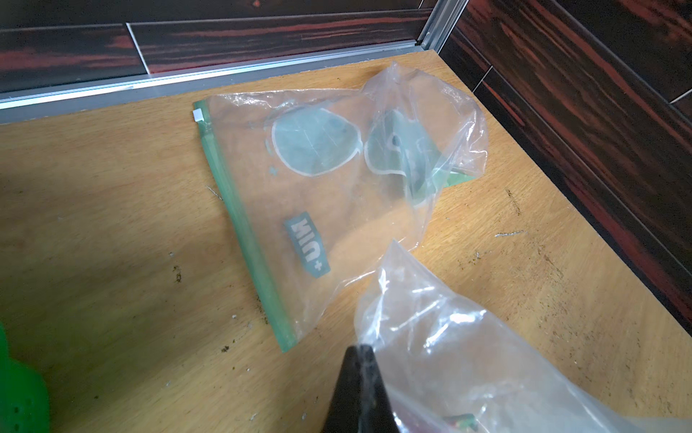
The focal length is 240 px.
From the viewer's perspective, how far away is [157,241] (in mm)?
203

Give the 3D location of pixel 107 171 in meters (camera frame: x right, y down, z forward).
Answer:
(-0.217, -0.039, 0.214)

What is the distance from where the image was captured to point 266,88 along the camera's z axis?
1.017 feet

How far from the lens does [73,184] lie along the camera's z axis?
0.202 m

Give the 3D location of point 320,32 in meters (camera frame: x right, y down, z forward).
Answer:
(-0.050, -0.260, 0.361)

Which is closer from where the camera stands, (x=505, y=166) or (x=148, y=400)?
(x=148, y=400)

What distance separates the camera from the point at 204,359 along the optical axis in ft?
0.591

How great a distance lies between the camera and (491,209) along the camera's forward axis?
0.347m

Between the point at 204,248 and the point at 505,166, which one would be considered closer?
the point at 204,248

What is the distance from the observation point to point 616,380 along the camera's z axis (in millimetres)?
290

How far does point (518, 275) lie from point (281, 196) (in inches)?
11.99

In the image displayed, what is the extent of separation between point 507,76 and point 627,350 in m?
0.439

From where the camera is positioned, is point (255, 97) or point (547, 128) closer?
point (255, 97)

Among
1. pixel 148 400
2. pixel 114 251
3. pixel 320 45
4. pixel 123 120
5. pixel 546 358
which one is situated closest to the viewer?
pixel 148 400

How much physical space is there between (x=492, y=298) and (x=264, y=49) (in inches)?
16.49

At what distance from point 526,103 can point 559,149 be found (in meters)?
0.098

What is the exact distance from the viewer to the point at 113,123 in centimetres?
23.3

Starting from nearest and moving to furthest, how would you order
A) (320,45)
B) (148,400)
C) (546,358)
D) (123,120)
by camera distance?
(148,400) → (123,120) → (546,358) → (320,45)

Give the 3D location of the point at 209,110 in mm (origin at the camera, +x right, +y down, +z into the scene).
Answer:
(-159, -111, 267)

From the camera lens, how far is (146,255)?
0.644 feet

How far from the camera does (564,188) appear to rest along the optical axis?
453mm

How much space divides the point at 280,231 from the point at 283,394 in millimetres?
126

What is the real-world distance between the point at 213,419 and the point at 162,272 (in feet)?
0.359
